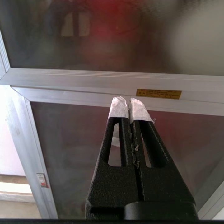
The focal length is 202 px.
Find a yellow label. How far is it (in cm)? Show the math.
Location: (158, 93)
Edges: (136, 93), (180, 94)
Apparent size = sqrt((180 - 136)^2 + (94 - 93)^2) = 44 px
True size: about 8.9 cm
Distance from the camera = focal length * true size / apparent size = 202 * 8.9 / 44 = 40.9 cm
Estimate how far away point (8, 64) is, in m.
0.397
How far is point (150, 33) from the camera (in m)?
0.352
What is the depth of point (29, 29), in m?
0.356
